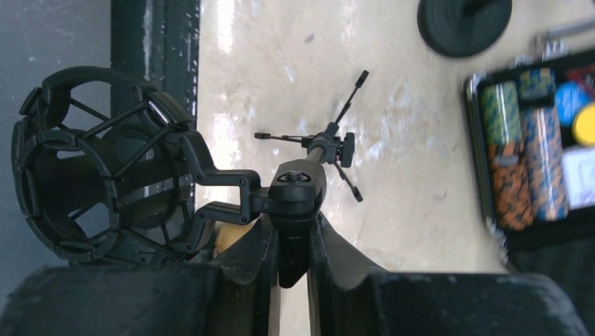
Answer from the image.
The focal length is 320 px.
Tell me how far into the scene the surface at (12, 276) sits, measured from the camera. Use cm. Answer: 46.0cm
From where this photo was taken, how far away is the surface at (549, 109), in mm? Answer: 370mm
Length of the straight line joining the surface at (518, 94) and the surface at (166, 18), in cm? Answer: 44.4cm
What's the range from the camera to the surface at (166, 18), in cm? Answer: 40.5cm
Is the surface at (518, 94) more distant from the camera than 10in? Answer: Yep
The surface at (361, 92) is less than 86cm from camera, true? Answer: Yep
